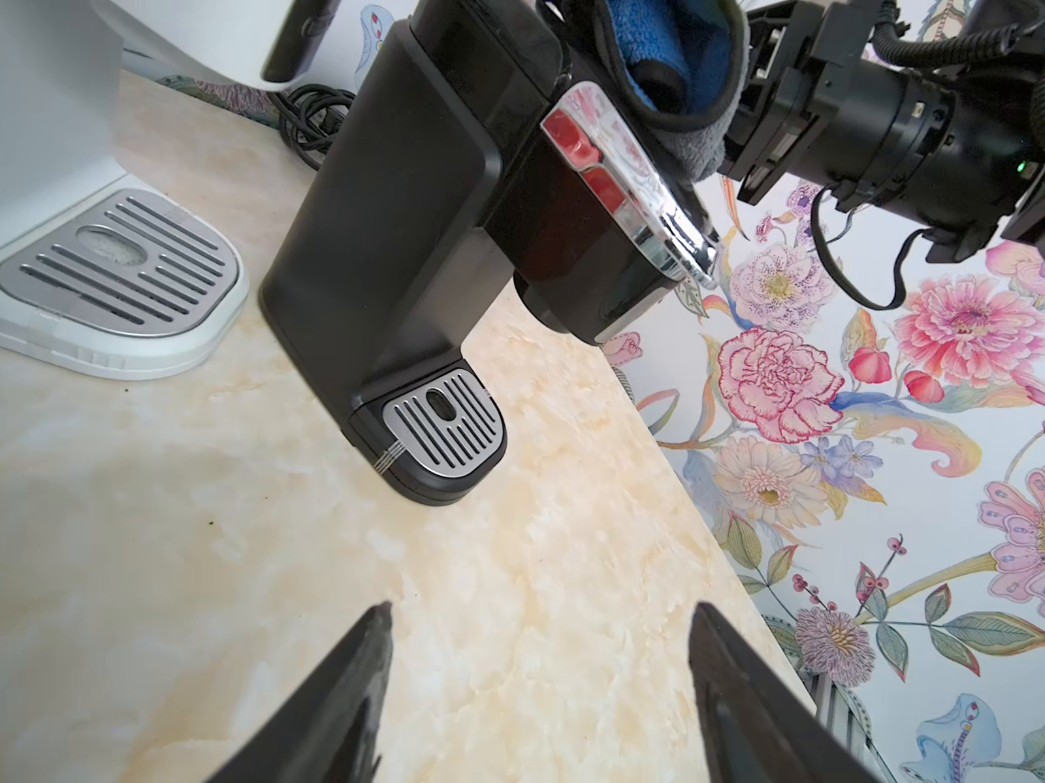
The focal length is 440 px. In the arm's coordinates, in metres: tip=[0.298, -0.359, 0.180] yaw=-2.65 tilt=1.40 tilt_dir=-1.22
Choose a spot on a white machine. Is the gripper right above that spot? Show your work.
White machine: pixel (73, 270)
Going straight down, the gripper lands at: (271, 777)
Error right in the picture ≈ -0.174 m
Error up in the picture ≈ 0.151 m
Picture right, in the arm's axes = (cos(yaw), sin(yaw)) = (cos(-2.65), sin(-2.65)) = (-0.882, -0.472)
Picture up, in the arm's axes = (-sin(yaw), cos(yaw)) = (0.472, -0.882)
Move = error right × picture right + error up × picture up = -0.174 × (-0.882, -0.472) + 0.151 × (0.472, -0.882) = (0.225, -0.051) m
Target = tip + move = (0.298, -0.359) + (0.225, -0.051) = (0.523, -0.410) m
Distance to move = √(0.225² + (-0.051)²) = 0.231 m
Lined up (within 0.02 m)? 0.231 ≥ 0.02, so no
